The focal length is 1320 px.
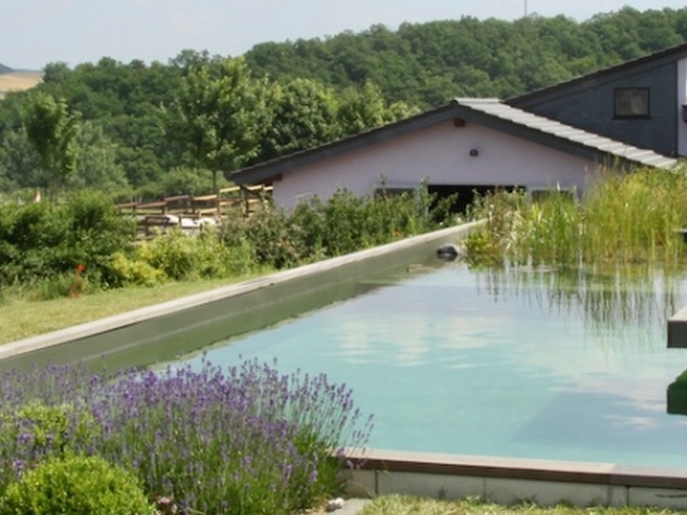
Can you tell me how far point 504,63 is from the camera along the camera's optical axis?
56546 millimetres

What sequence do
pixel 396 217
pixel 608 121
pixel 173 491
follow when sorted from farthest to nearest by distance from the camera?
1. pixel 608 121
2. pixel 396 217
3. pixel 173 491

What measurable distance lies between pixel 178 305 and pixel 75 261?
220 inches

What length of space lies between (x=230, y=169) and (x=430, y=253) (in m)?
37.3

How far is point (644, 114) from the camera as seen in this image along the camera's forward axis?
25643 millimetres

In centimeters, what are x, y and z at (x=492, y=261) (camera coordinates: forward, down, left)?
(1351, 4, -153)

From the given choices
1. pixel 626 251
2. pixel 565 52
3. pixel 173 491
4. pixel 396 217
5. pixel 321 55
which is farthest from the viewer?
pixel 321 55

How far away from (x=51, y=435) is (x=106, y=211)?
1099cm

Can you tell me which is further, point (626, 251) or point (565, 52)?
point (565, 52)

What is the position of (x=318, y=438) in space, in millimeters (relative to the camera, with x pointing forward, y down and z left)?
(5317, 716, 96)

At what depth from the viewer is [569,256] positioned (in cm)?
1296

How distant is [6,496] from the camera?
4265 mm

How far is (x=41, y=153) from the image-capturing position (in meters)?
44.6

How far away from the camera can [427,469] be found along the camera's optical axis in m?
5.24

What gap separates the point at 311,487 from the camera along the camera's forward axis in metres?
5.12

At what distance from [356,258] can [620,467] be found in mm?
8084

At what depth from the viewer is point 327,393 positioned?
572 centimetres

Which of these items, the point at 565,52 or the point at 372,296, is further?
the point at 565,52

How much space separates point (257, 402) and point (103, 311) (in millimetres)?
5848

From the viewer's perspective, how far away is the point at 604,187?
1390 cm

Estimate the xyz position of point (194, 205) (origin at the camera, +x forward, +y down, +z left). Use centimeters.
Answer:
(3321, -132, 371)

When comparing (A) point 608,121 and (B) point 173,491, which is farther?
(A) point 608,121

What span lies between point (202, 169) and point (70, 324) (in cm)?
4283
